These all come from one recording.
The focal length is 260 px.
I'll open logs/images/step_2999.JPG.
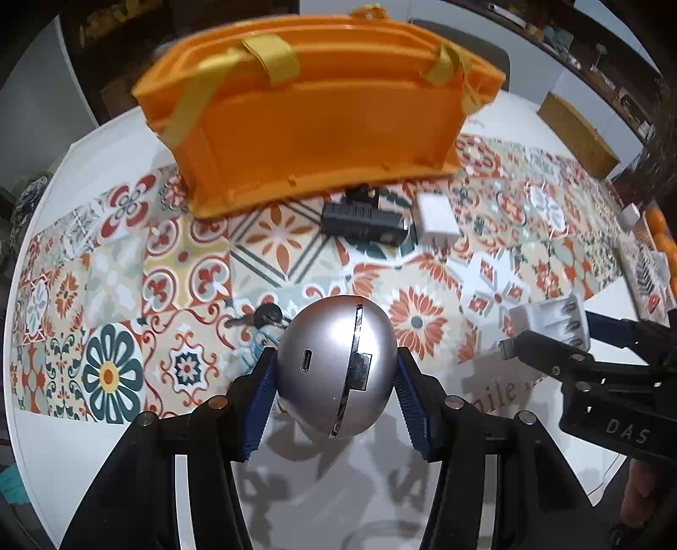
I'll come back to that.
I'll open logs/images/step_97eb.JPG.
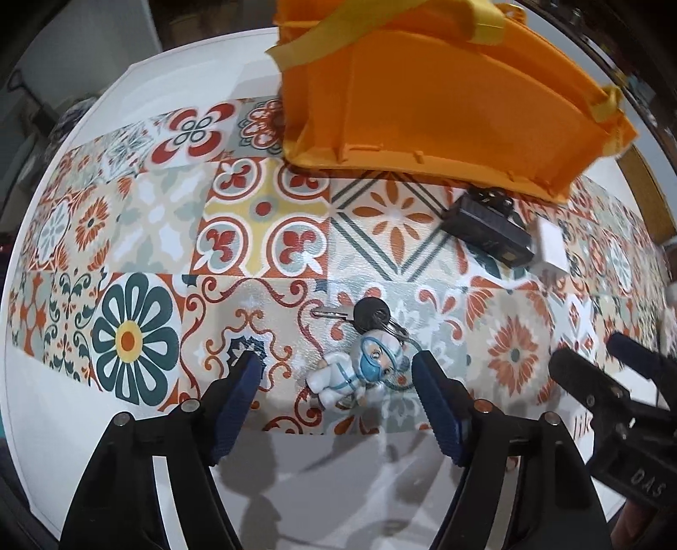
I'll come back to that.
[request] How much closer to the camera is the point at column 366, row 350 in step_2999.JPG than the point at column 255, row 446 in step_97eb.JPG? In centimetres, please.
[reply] 3cm.
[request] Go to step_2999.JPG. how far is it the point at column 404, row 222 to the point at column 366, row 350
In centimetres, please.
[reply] 13cm.
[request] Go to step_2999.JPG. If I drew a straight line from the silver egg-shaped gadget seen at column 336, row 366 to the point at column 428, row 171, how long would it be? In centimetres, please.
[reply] 24cm.
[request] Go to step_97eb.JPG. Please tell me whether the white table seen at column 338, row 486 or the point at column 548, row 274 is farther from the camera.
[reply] The point at column 548, row 274.
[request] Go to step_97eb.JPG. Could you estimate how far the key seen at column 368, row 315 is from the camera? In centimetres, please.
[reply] 15cm.
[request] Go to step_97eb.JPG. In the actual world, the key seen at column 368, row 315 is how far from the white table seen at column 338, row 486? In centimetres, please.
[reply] 11cm.
